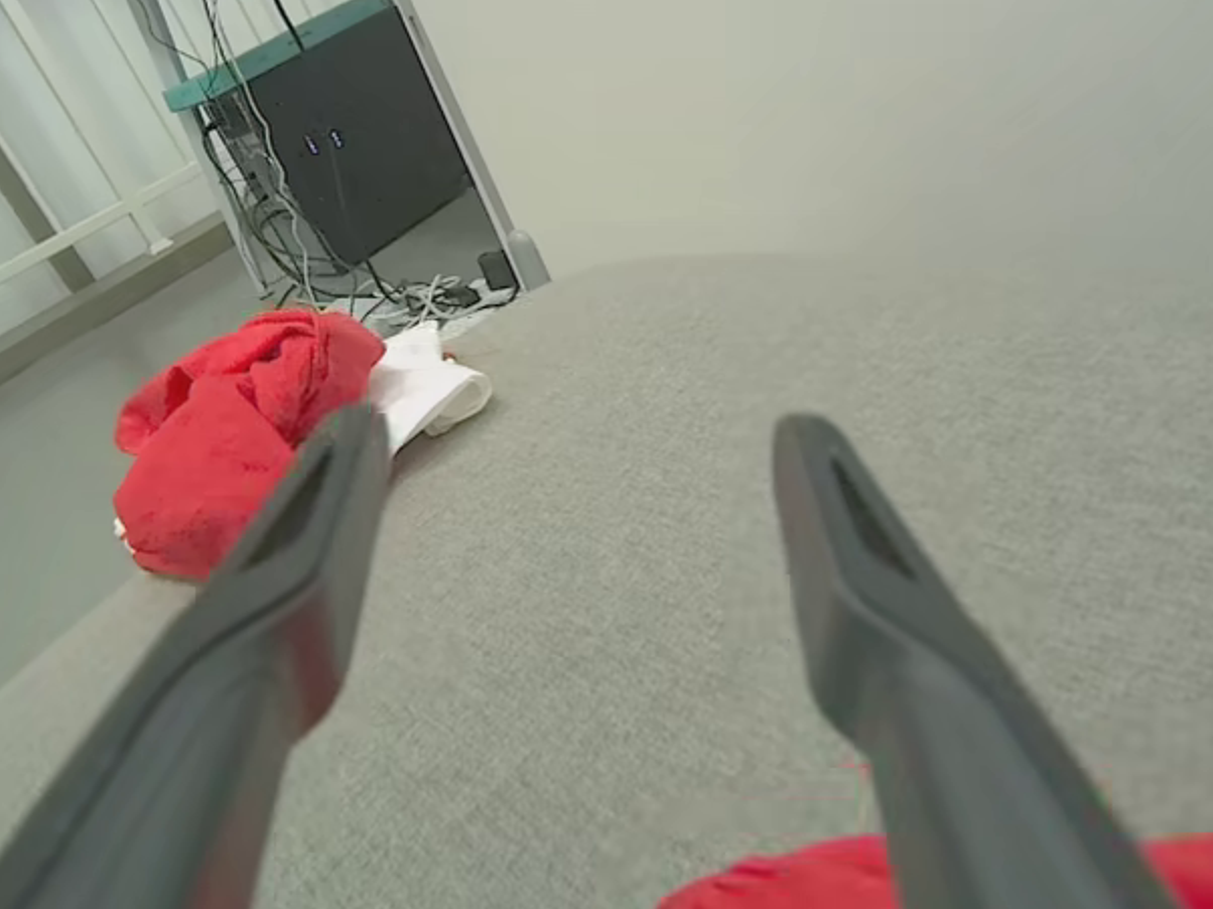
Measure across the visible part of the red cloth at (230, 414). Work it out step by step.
Actual size ≈ 12.3 cm
Edges: (125, 537), (317, 313)
Apparent size = √((317 − 125)² + (537 − 313)²) = 295 px
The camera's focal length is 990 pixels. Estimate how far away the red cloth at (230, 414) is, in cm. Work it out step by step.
Distance from the camera = focal length × actual size ÷ apparent size = 990 × 12.3 ÷ 295 = 41.3 cm
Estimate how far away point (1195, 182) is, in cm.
60.9
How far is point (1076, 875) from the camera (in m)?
0.063
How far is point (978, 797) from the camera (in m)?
0.069
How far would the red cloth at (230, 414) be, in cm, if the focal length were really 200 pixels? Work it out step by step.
Distance from the camera = focal length × actual size ÷ apparent size = 200 × 12.3 ÷ 295 = 8.3 cm
